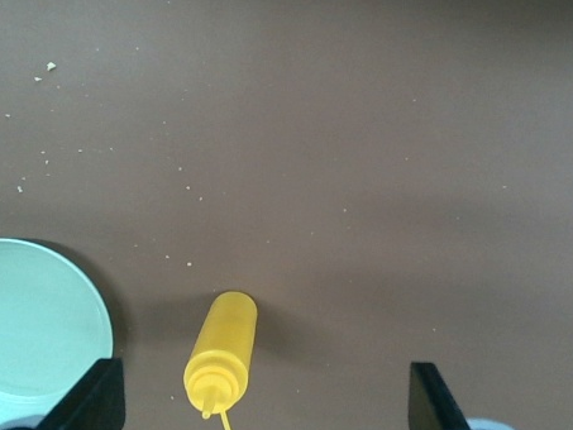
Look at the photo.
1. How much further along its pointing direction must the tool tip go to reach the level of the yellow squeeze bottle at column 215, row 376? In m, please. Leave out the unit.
0.181
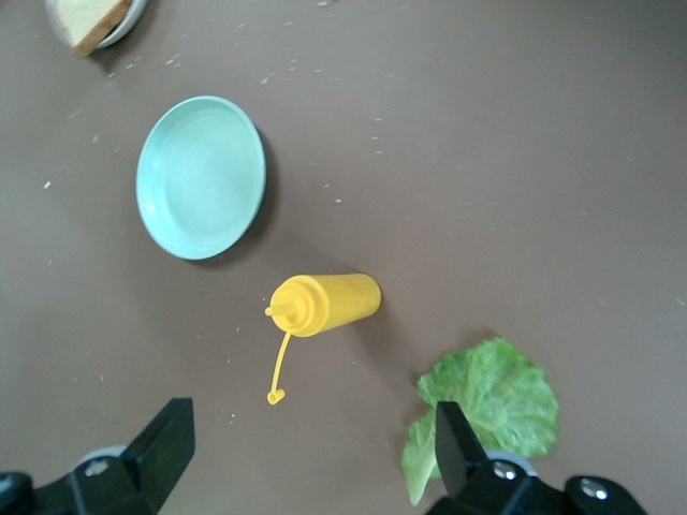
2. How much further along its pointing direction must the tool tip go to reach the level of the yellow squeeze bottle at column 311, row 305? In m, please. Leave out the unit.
0.143
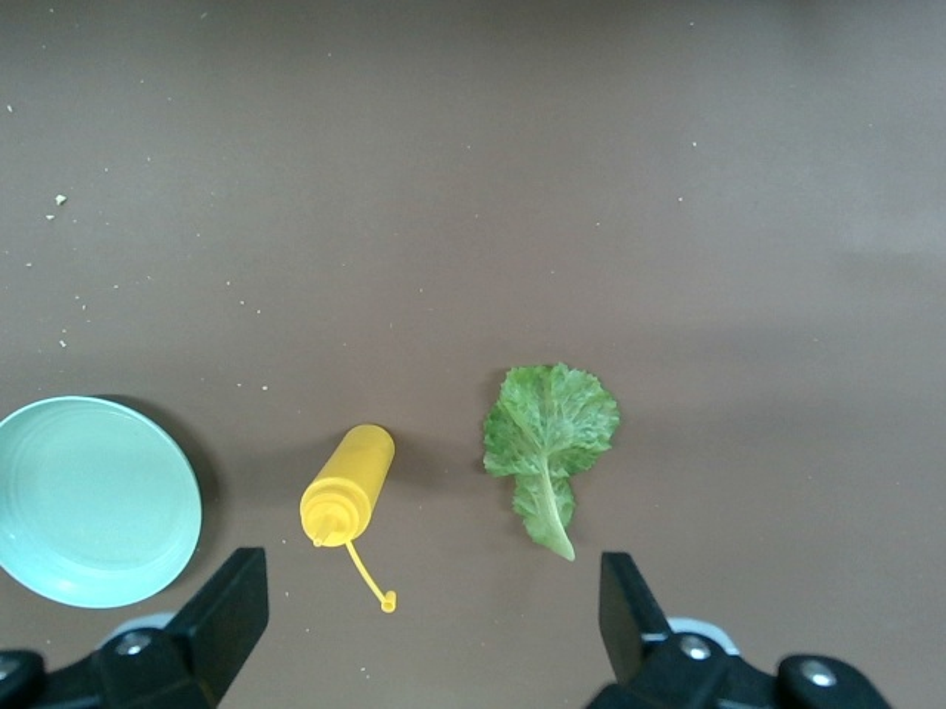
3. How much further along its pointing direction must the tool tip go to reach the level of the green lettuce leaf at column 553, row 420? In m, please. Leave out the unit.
0.331
